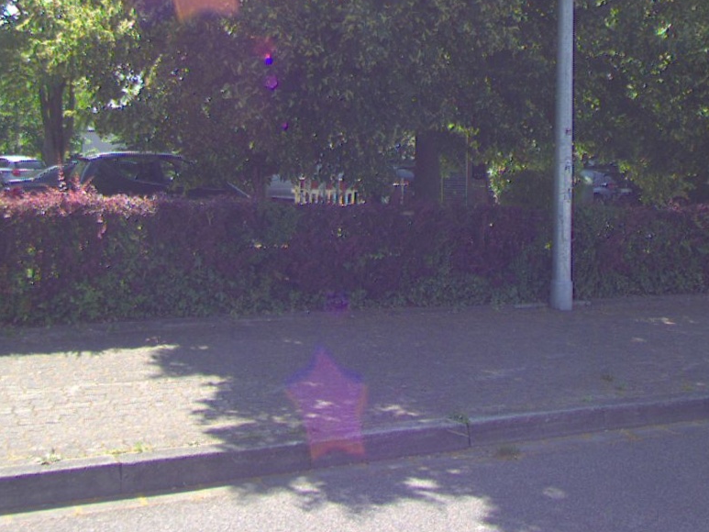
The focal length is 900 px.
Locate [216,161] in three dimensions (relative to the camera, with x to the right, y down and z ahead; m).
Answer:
(-1.69, -1.22, 10.88)

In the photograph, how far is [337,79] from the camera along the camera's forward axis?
8.13 meters

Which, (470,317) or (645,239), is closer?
(470,317)

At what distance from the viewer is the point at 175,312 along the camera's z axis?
302 inches

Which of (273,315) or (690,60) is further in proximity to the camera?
(690,60)

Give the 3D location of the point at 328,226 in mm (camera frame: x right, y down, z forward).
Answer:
(-247, -359, 8271)

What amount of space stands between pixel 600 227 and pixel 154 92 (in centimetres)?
505

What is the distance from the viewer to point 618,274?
10103 millimetres

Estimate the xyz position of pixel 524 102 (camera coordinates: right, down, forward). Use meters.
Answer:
(1.81, -1.69, 9.67)

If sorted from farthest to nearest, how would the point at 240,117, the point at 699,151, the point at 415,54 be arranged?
the point at 699,151
the point at 240,117
the point at 415,54

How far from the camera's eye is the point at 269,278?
8187 mm

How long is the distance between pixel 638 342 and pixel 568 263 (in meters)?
2.27

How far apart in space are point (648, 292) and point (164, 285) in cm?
542

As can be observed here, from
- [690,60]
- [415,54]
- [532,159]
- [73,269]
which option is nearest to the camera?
[73,269]

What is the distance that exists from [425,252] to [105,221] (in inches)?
123

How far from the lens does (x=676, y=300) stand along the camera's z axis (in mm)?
9735

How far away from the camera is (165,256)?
300 inches

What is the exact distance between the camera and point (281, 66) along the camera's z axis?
26.9 feet

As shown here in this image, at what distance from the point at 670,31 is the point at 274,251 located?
5.32m

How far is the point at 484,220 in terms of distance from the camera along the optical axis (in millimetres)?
9111

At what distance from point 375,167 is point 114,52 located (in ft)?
10.8

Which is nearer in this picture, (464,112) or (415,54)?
(415,54)

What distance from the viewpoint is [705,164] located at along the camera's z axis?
1162 centimetres
